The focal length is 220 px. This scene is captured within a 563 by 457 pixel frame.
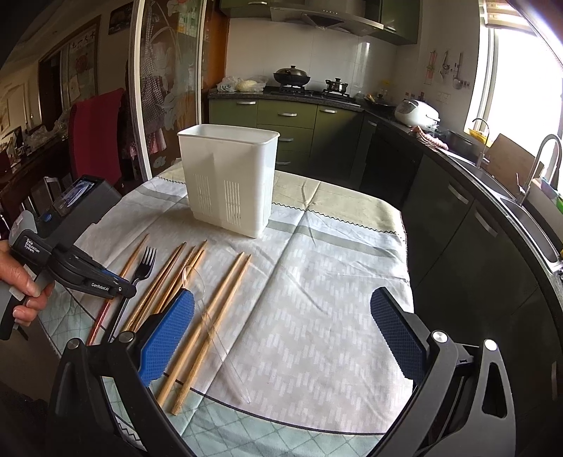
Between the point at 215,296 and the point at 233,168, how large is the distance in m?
0.166

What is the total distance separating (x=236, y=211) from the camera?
315mm

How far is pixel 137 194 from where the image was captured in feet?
1.367

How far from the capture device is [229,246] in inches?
12.84

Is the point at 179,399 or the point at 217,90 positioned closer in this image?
the point at 179,399

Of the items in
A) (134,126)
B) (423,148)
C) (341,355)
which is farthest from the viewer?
(423,148)

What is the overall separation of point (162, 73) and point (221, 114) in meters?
0.801

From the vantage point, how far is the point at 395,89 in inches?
62.23

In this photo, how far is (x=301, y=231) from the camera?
1.193ft

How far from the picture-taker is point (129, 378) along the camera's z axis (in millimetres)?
45

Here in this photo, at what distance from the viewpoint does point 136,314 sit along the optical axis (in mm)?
216

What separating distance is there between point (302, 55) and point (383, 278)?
220.9cm

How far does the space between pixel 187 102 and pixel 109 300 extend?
1378mm

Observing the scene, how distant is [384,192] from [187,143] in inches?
49.74

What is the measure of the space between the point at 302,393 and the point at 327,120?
5.859ft

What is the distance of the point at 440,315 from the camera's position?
656 mm

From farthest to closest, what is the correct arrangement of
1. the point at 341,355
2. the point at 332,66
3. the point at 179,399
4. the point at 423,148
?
the point at 332,66 → the point at 423,148 → the point at 341,355 → the point at 179,399

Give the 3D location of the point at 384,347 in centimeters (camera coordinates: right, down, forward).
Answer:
(12.8, 14.1, 21.5)

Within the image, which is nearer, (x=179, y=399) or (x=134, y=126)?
(x=179, y=399)

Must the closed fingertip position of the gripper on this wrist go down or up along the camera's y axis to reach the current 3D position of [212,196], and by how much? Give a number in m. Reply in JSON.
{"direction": "up", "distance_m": 0.091}

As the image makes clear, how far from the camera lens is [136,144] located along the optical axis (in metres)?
0.737

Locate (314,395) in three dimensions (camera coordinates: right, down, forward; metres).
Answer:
(0.036, 0.168, 0.174)

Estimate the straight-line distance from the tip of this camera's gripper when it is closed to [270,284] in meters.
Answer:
0.154

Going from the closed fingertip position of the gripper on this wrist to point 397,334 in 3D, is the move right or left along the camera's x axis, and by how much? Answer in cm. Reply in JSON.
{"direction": "right", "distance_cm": 5.1}

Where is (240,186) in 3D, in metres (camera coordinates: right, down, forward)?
(-0.052, -0.061, 0.283)

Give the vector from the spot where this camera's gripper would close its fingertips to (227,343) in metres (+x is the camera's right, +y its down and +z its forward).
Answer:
(-0.059, 0.087, 0.083)

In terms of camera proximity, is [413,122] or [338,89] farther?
[338,89]
